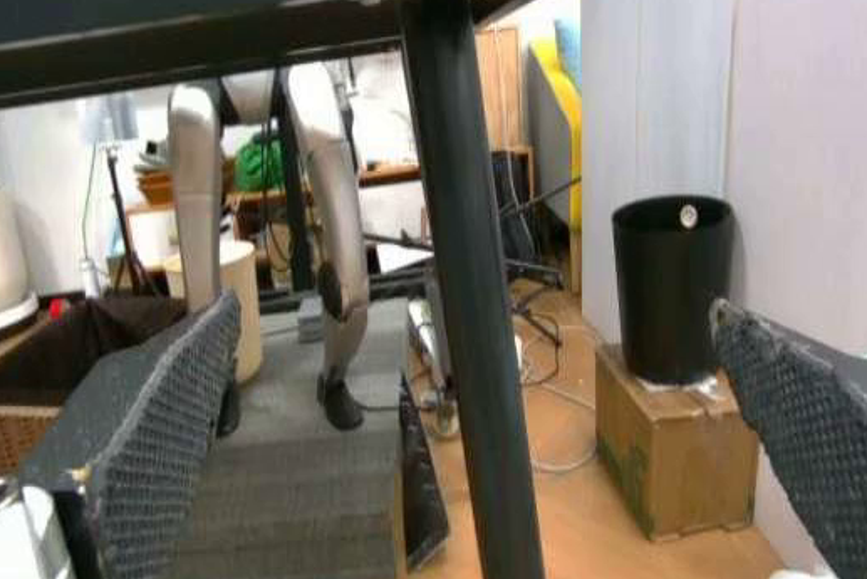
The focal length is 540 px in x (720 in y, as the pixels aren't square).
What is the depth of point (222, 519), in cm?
102.2
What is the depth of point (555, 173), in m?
2.067
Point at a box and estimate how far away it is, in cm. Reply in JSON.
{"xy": [680, 448], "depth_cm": 96.9}
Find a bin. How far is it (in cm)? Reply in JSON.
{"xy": [673, 239], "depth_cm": 96.1}
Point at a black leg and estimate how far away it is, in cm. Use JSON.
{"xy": [438, 26], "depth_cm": 31.8}
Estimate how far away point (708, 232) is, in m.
0.949
